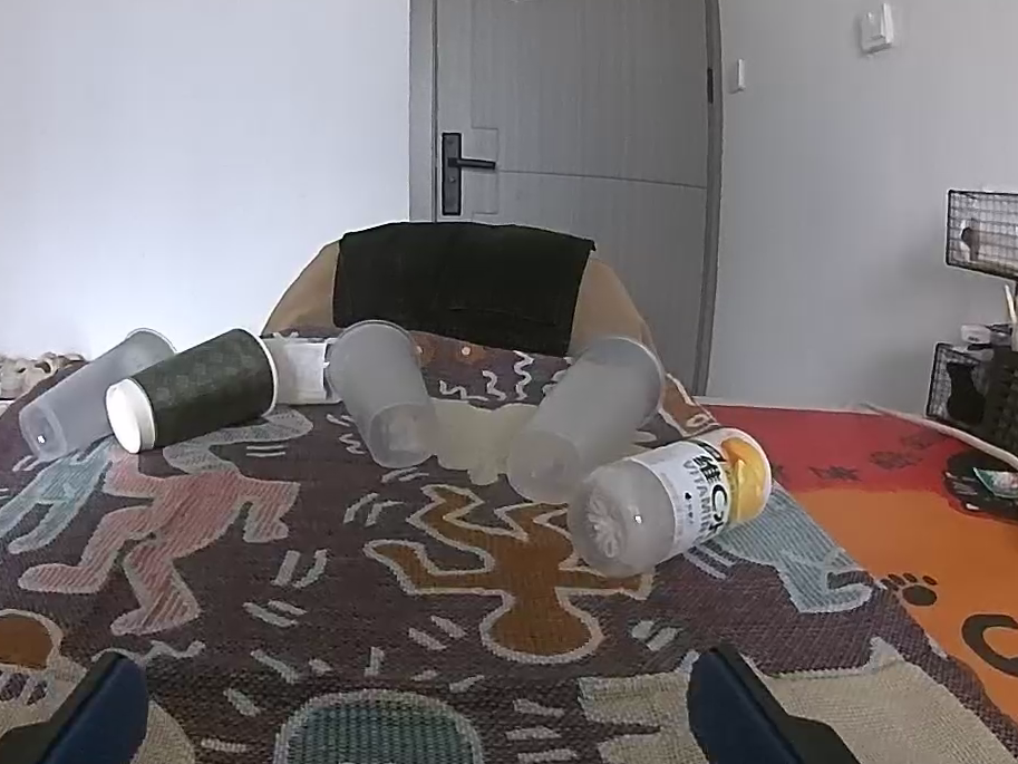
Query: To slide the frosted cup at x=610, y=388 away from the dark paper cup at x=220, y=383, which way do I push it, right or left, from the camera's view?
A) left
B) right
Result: B) right
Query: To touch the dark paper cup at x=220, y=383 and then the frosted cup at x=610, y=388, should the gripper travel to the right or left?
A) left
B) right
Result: B) right
